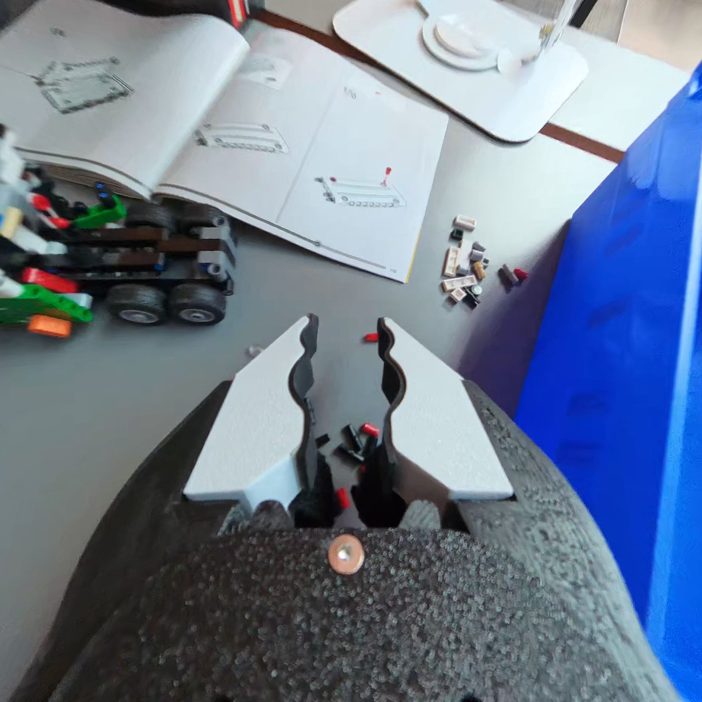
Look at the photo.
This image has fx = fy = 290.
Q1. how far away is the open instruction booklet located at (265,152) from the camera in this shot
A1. 8 inches

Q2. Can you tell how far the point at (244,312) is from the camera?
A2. 8 inches

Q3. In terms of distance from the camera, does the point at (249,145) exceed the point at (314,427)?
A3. Yes

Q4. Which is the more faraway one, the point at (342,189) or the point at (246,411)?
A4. The point at (342,189)

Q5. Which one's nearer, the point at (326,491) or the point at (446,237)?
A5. The point at (326,491)

